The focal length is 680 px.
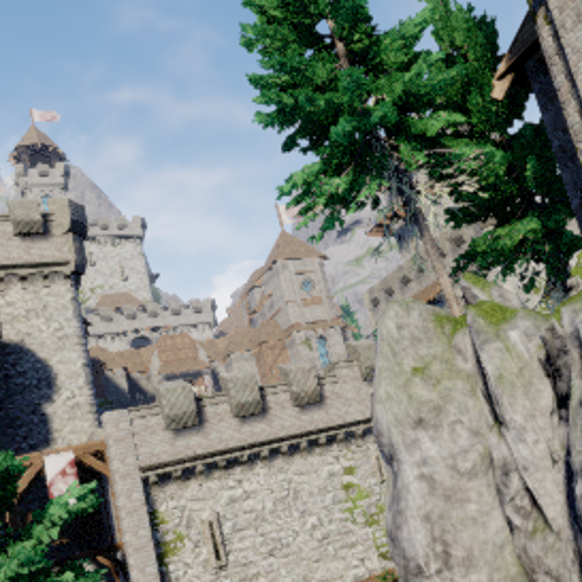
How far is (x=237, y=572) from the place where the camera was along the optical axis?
29.8m

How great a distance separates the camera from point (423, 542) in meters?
9.80

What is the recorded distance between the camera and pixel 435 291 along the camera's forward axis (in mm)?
57940

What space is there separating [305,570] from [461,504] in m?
22.6

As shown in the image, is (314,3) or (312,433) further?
(312,433)

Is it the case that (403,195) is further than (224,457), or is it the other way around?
(224,457)

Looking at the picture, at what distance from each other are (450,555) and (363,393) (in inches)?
980

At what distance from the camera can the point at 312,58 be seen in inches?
642

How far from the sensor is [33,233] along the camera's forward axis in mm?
37933

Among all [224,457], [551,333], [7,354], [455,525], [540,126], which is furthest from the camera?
[7,354]

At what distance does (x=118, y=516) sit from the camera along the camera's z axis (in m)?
29.7

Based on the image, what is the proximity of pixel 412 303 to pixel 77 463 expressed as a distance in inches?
914

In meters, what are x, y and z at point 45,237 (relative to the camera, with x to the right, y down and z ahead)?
(-12.36, -2.63, 38.35)

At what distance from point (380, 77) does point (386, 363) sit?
7384mm

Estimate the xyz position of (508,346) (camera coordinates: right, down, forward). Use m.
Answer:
(3.63, 0.93, 10.85)

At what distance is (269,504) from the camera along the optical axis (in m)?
31.4

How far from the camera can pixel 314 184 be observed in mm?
15422

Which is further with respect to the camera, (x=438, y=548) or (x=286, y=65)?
(x=286, y=65)

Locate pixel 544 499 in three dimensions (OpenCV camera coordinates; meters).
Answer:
(3.53, 2.90, 8.87)

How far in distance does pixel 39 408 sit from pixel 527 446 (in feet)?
100

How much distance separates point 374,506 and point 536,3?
2641 centimetres

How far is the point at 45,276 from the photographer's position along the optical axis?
3773 centimetres

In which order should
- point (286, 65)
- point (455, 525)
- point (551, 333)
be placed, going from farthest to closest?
point (286, 65), point (455, 525), point (551, 333)
